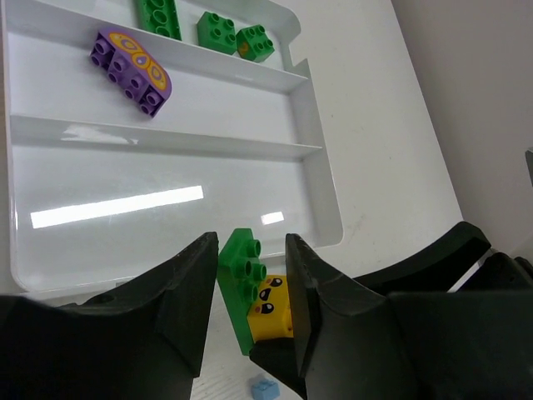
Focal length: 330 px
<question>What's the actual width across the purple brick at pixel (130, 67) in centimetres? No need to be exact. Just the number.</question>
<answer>3</answer>
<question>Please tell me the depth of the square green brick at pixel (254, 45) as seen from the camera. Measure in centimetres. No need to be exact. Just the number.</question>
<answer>33</answer>
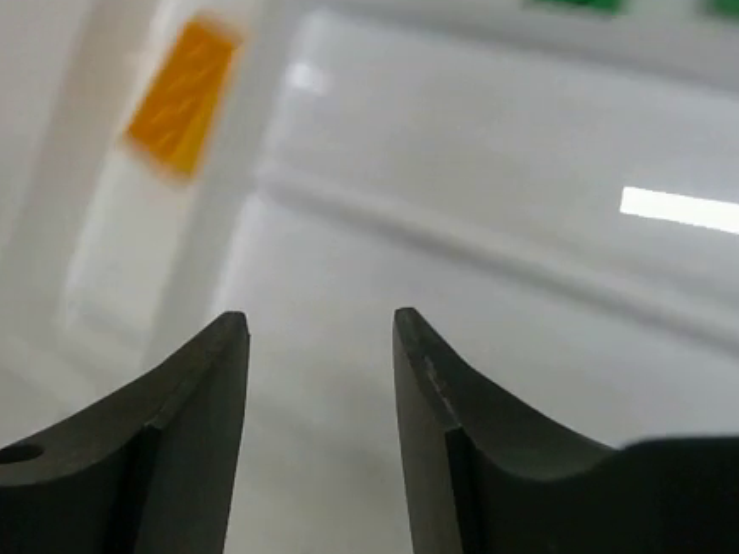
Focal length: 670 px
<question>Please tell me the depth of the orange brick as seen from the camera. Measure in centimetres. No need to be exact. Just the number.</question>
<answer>28</answer>
